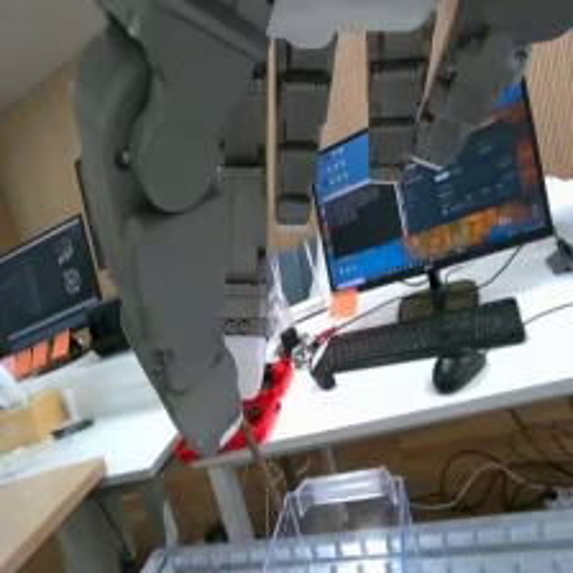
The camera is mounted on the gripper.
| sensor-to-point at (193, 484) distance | 2.10 m |
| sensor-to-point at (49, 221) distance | 3.11 m |
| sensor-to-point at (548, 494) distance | 1.21 m |
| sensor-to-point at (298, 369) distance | 0.92 m |
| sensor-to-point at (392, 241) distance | 0.94 m |
